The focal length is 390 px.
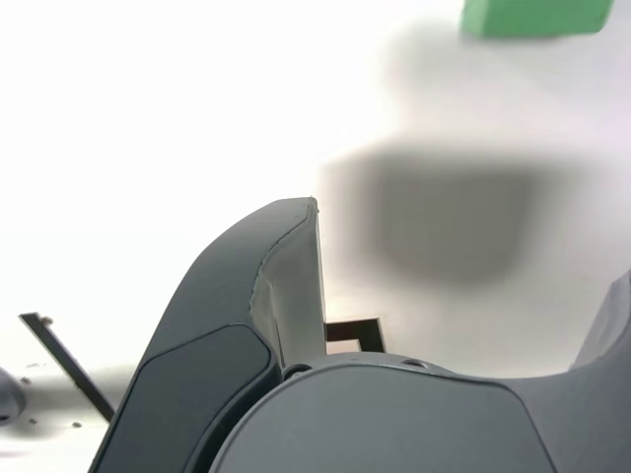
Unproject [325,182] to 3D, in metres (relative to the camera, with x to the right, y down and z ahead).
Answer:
(0.007, -0.031, 0.218)

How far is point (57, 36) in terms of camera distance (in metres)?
0.196

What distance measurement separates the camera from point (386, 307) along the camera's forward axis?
0.848 feet

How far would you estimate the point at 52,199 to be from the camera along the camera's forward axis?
0.819 ft

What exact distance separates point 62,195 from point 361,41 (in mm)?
207

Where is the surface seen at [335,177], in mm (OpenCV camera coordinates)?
(13, -33, 216)

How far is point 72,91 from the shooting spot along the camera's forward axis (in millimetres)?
210

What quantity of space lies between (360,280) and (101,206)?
175mm

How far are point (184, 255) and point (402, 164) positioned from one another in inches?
6.03

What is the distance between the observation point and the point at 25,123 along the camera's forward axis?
0.737 ft

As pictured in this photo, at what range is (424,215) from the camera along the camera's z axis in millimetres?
220

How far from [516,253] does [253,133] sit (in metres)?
0.166

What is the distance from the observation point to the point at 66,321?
0.310 metres

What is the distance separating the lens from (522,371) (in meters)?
0.272

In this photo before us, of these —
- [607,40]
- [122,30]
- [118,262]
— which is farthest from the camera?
[118,262]

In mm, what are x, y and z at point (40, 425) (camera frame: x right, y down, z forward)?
(-286, 198, 401)

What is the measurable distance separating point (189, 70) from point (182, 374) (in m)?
0.173

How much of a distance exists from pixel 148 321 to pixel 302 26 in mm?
237

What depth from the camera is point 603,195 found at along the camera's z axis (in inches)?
7.90

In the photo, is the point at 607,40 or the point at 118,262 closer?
the point at 607,40

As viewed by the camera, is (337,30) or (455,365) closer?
(337,30)

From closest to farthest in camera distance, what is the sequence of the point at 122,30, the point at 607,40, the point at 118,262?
the point at 607,40
the point at 122,30
the point at 118,262

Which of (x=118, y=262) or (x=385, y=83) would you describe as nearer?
(x=385, y=83)
